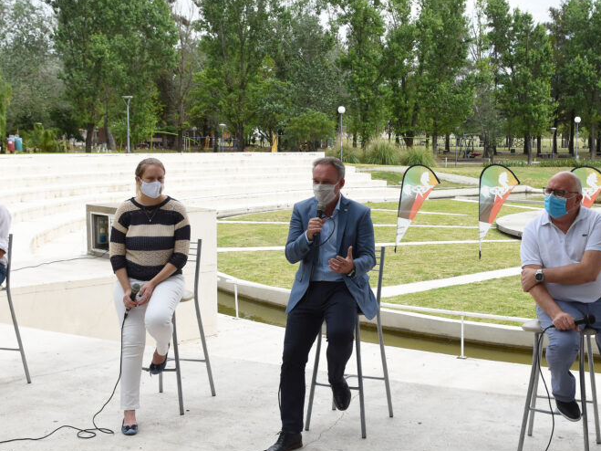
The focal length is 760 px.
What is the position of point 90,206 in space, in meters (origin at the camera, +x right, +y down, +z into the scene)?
(-2.50, -0.22, 9.39)

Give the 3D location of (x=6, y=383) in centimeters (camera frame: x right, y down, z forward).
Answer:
(-206, 112, 556)

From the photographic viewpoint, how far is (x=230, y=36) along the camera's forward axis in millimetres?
62434

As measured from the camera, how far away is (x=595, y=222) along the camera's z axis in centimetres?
407

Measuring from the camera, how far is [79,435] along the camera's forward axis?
4501 millimetres

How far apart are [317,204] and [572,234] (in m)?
1.46

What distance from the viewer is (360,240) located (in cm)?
453

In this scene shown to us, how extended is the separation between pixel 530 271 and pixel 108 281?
5179 millimetres

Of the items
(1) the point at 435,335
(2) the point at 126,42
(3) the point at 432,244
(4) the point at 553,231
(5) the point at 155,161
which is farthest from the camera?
(2) the point at 126,42

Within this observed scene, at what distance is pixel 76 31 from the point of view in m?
58.5

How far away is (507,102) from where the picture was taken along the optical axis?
61.2m

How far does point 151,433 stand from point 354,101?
57.4 metres

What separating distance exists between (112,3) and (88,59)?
4.52 m

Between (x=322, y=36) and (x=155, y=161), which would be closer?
(x=155, y=161)

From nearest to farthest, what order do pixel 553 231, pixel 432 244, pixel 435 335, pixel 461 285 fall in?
pixel 553 231
pixel 435 335
pixel 461 285
pixel 432 244

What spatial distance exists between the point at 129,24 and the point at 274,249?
45.8m

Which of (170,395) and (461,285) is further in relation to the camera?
(461,285)

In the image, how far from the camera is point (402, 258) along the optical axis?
49.3 feet

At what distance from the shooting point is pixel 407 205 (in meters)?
14.7

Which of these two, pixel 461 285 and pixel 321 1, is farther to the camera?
pixel 321 1

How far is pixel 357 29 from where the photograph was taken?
60.7m

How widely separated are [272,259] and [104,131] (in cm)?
5917

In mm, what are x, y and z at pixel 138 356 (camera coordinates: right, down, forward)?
(-978, 795, 4695)
